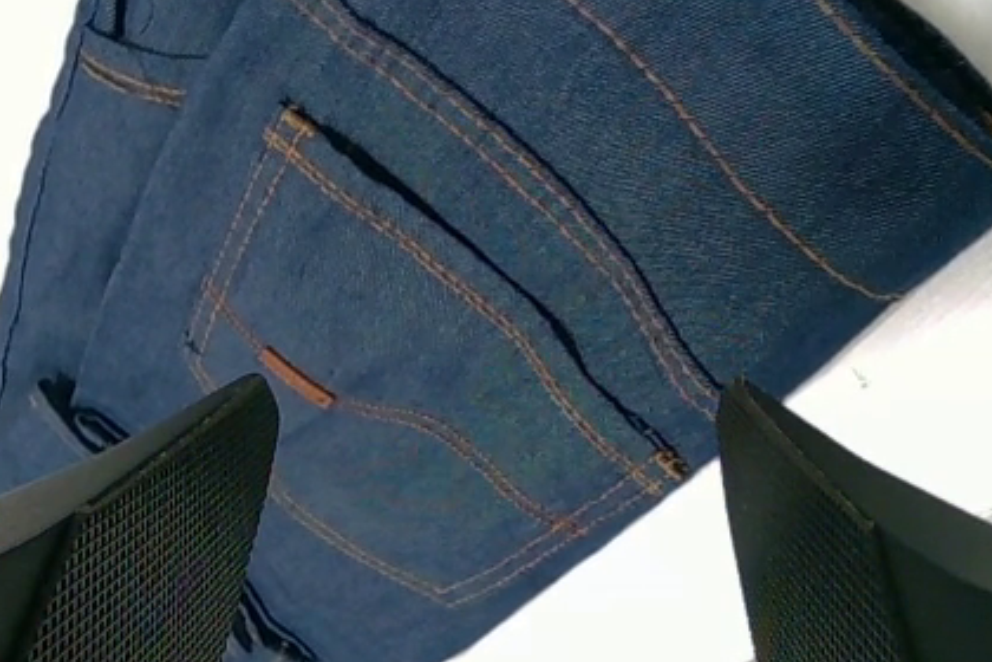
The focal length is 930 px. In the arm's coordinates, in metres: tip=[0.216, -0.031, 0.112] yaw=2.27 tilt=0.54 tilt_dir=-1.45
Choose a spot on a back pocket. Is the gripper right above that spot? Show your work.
Back pocket: at (464, 346)
Where the gripper would land: (673, 172)
Offset right in the picture ≈ -0.057 m
Offset up in the picture ≈ -0.070 m
Picture right, in the arm's axes = (cos(yaw), sin(yaw)) = (cos(2.27), sin(2.27)) = (-0.644, 0.765)
Picture up, in the arm's axes = (-sin(yaw), cos(yaw)) = (-0.765, -0.644)
Move = offset right · picture right + offset up · picture up = -0.057 · (-0.644, 0.765) + (-0.070) · (-0.765, -0.644) = (0.090, 0.001) m
Target = tip + move = (0.216, -0.031) + (0.090, 0.001) = (0.306, -0.030) m
Distance to move = √(0.090² + 0.001²) = 0.090 m
Lined up (within 0.02 m)? 0.090 ≥ 0.02, so no
